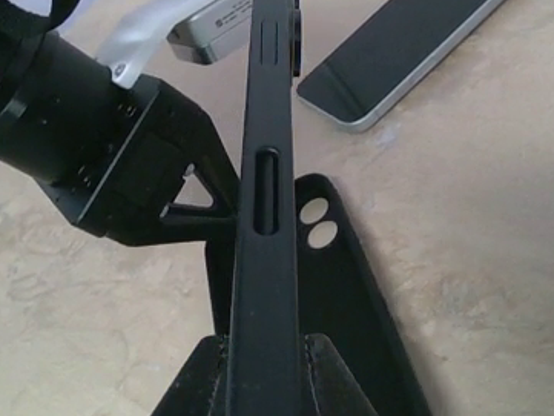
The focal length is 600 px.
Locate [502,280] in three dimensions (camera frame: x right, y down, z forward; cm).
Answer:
(8.6, 2.7, 23.4)

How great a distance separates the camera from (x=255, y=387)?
6.8 centimetres

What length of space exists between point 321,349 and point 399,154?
0.740 ft

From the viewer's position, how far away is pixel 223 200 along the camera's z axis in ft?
0.935

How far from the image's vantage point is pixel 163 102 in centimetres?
22.8

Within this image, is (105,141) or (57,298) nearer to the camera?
(105,141)

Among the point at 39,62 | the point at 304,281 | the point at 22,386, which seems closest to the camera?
the point at 39,62

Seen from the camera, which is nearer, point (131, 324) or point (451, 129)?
point (451, 129)

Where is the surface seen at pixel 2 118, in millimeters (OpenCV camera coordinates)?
(-101, -33, 215)

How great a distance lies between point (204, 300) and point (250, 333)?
240mm

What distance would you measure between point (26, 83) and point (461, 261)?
0.182m

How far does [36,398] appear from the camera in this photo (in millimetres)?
328

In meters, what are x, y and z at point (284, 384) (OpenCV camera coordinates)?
(0.001, 0.019, 0.068)

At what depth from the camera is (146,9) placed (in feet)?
0.854

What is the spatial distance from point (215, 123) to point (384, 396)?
234 mm

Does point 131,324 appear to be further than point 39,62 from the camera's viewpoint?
Yes

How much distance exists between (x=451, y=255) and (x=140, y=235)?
0.424 ft

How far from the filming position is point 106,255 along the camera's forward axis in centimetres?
37.6

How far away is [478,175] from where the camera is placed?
0.881 feet

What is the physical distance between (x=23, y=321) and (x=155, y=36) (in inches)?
8.84

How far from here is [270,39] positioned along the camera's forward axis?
115mm

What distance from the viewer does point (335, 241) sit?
286mm

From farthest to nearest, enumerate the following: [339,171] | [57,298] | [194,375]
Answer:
1. [57,298]
2. [339,171]
3. [194,375]
